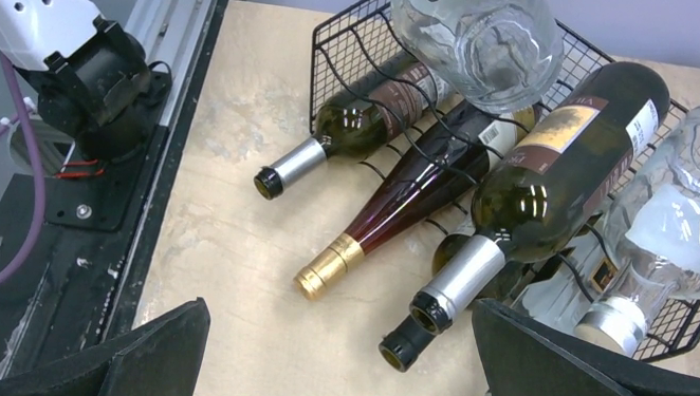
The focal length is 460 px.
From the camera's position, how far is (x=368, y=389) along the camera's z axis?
402 millimetres

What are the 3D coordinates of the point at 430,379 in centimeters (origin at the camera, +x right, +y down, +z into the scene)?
(7.2, 16.3, 41.2)

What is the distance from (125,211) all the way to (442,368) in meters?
0.336

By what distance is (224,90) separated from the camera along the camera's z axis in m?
0.539

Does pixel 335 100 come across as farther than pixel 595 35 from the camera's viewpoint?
No

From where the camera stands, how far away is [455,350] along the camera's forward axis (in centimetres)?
42.7

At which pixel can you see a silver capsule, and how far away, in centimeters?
[468,272], 29.4 centimeters

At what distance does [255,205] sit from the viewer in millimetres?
473

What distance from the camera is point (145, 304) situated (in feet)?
1.357

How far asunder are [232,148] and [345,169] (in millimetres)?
126

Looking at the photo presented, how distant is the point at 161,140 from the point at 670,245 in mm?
467

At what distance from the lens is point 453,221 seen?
18.91 inches

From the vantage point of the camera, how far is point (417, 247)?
472mm

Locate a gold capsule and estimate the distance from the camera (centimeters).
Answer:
[330,266], 39.9 centimeters

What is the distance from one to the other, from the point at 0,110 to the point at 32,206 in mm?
130

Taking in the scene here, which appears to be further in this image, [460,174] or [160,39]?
[160,39]

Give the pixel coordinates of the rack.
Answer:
(335,53)

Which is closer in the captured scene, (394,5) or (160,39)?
(394,5)

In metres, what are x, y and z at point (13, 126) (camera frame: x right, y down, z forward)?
(-0.351, -0.075, 0.471)

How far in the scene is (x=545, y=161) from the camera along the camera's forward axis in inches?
12.57
